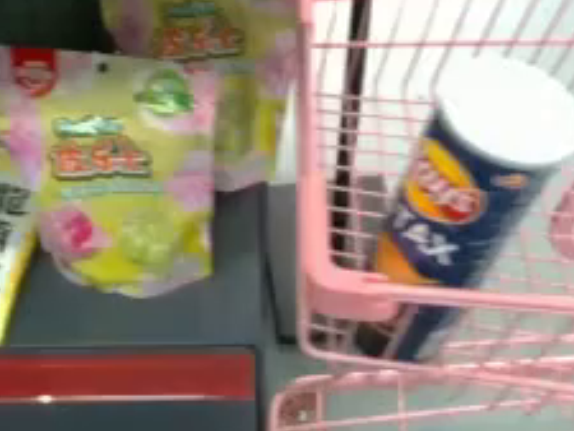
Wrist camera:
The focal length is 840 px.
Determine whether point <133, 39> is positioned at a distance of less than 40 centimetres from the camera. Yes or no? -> No.
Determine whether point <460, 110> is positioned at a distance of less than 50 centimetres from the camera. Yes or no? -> Yes.
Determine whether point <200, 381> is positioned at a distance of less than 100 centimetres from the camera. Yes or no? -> Yes.
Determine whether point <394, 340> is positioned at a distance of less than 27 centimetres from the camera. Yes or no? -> No.
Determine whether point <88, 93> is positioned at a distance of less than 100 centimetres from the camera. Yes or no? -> Yes.
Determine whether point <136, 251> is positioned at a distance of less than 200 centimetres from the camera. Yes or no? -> Yes.
